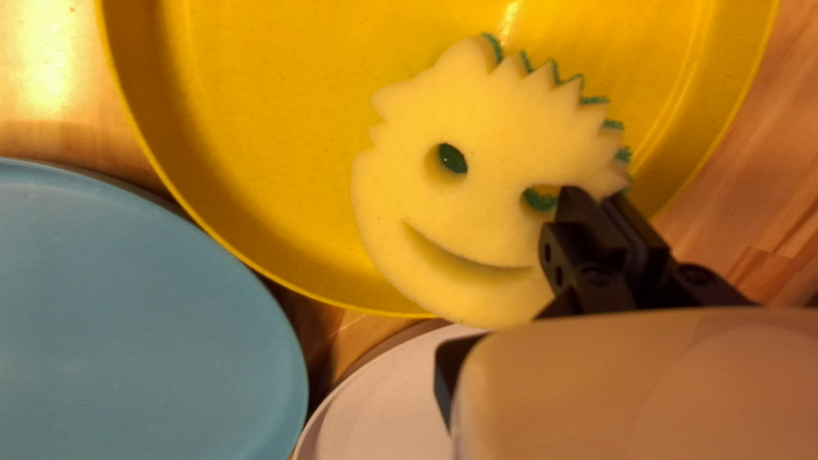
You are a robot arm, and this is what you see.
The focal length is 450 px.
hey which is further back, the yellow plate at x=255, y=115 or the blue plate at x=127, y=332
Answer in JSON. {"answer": "blue plate"}
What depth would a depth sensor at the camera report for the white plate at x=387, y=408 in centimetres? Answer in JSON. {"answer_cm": 28.4}
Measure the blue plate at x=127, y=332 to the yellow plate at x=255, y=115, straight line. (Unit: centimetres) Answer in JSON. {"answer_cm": 13.8}
